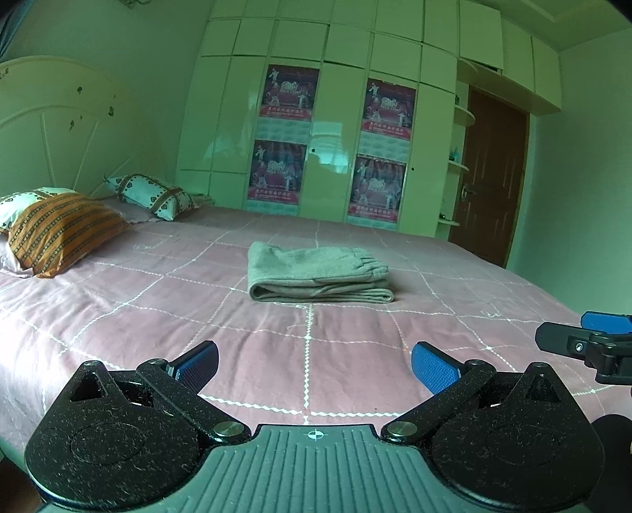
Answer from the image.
Looking at this photo, what's the depth of point x=218, y=114? Roughly is fine. Write numbers in words. One thousand eight hundred forty-two millimetres
In this image, which is closer: point x=230, y=311 or point x=421, y=159? Point x=230, y=311
I need to know which of point x=351, y=296 and point x=159, y=165 is farther from the camera. Point x=159, y=165
Tell me how far into the scene point x=81, y=344 sits, measured from the camera. Roughly is fine. Write numbers in words. Two hundred sixty millimetres
So how far away from us is point x=139, y=64 in this picture? Roughly is fine. Write numbers in words. One thousand sixty-one millimetres
Please give distance of point x=230, y=311 from point x=351, y=296. Roughly is fine. Write numbers in words. Two hundred twenty-nine millimetres
